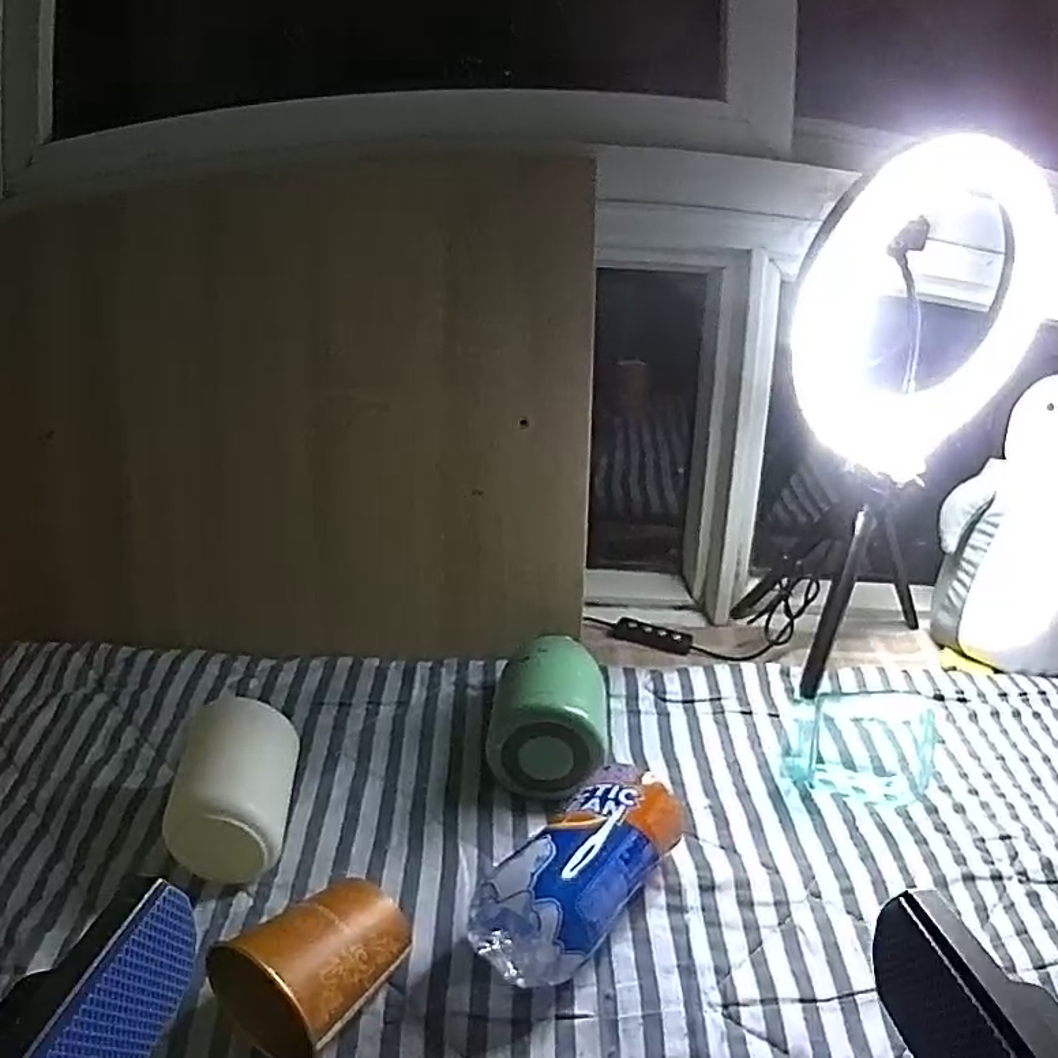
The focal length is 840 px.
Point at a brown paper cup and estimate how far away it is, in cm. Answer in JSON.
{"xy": [300, 970], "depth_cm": 34.1}
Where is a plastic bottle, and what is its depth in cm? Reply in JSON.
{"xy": [543, 907], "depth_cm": 38.5}
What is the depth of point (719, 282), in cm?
64.7
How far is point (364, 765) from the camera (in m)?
0.568
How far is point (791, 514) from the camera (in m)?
0.779
